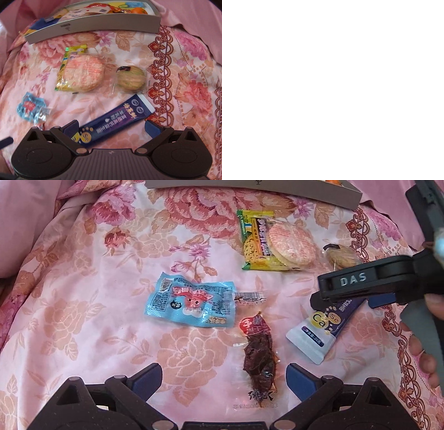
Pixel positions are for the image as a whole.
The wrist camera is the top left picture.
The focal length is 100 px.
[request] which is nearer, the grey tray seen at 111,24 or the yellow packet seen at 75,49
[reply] The grey tray
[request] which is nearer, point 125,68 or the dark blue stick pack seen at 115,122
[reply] The dark blue stick pack seen at 115,122
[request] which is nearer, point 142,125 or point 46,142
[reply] Point 46,142
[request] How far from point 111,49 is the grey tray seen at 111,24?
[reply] Around 5.6 centimetres
